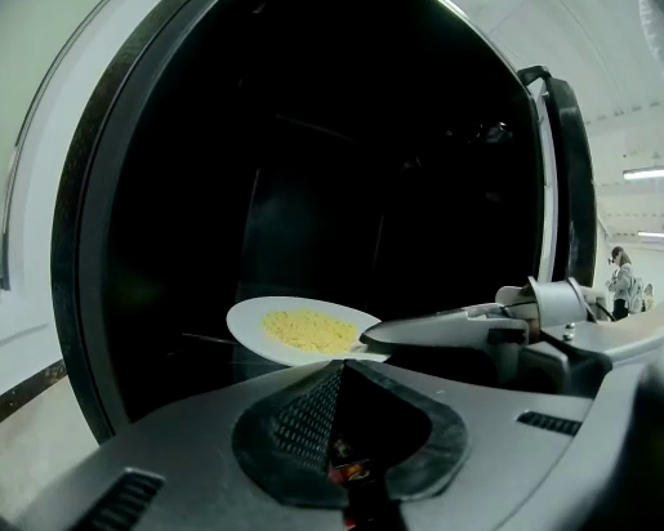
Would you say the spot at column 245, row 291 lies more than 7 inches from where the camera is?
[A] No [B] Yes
B
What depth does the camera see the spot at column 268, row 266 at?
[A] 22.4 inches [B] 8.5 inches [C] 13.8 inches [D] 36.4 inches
C
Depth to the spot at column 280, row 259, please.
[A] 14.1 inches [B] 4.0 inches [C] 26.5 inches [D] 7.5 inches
A
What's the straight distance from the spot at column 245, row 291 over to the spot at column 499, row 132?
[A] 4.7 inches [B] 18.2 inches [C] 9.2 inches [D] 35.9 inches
B
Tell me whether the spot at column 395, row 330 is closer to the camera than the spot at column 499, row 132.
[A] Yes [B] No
A
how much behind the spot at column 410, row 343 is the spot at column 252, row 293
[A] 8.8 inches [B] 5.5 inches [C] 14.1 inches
A
